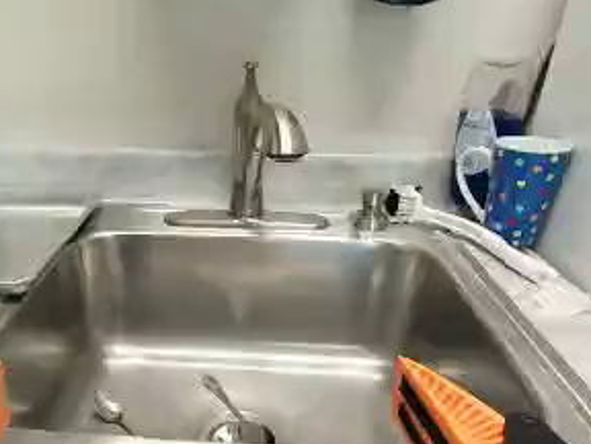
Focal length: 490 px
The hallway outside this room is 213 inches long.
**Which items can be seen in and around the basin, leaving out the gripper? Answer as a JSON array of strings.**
["sink", "faucet", "spoons", "scrub brush", "cup", "soap bottle"]

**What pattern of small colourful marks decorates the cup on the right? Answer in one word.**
Dots

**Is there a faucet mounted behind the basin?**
Yes, a faucet is mounted behind the basin.

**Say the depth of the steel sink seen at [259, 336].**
78.8 cm

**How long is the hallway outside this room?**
The hallway outside this room is 213 inches long.

